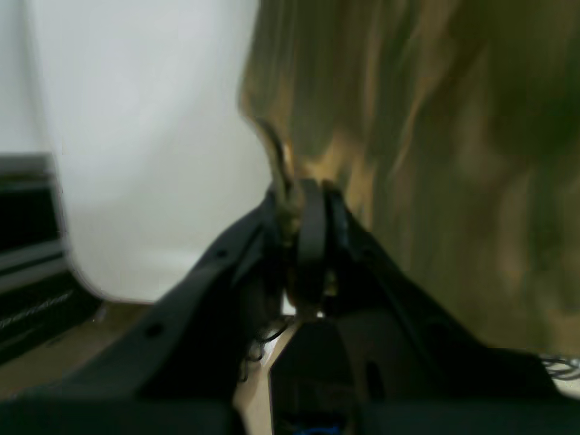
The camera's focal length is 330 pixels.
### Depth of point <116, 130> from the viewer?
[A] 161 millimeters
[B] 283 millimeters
[B] 283 millimeters

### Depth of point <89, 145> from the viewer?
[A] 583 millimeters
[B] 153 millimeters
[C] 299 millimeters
[C] 299 millimeters

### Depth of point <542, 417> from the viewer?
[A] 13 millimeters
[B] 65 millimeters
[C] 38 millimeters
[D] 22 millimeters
[C] 38 millimeters

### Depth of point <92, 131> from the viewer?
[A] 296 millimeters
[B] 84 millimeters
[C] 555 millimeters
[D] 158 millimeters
[A] 296 millimeters

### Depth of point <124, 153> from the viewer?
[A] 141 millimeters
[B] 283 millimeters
[B] 283 millimeters

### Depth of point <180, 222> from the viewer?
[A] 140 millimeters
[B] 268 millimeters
[B] 268 millimeters

